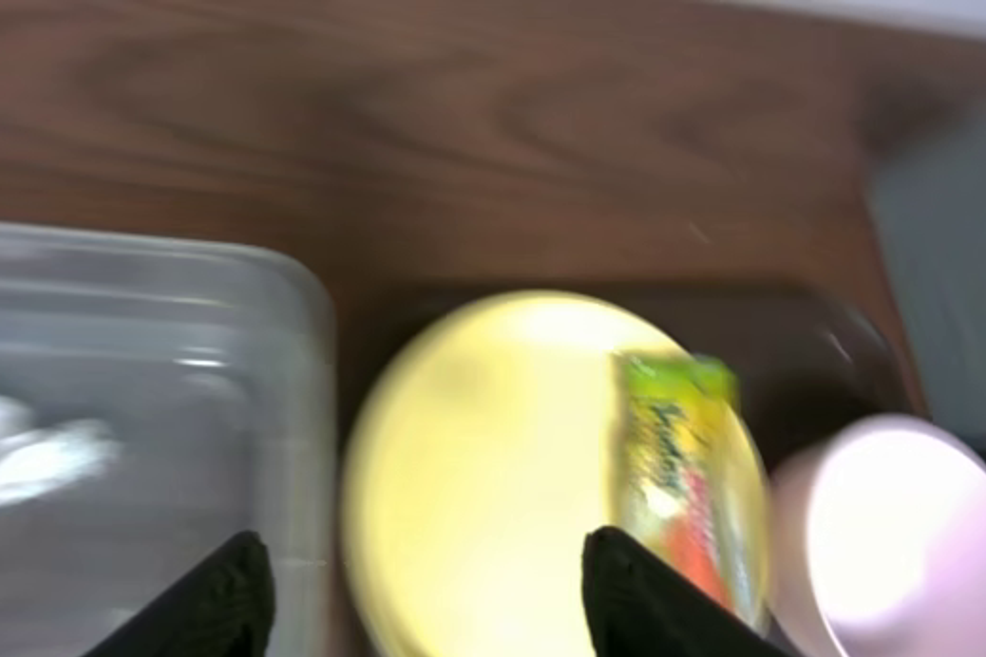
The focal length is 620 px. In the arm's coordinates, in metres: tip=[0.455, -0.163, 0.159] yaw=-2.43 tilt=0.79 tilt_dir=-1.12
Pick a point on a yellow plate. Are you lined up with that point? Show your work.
Yellow plate: pixel (481, 449)
Where the gripper would land, going straight down: (314, 545)
Offset right in the picture: about 0.071 m
Offset up in the picture: about 0.041 m
Picture right, in the arm's axes = (cos(yaw), sin(yaw)) = (cos(-2.43), sin(-2.43)) = (-0.757, -0.653)
Picture up, in the arm's axes = (-sin(yaw), cos(yaw)) = (0.653, -0.757)
Move = offset right * picture right + offset up * picture up = 0.071 * (-0.757, -0.653) + 0.041 * (0.653, -0.757) = (-0.027, -0.077) m
Target = tip + move = (0.455, -0.163) + (-0.027, -0.077) = (0.428, -0.240) m
Distance to move = sqrt((-0.027)^2 + (-0.077)^2) = 0.082 m
Lined up (within 0.02 m)? 0.082 >= 0.02, so no
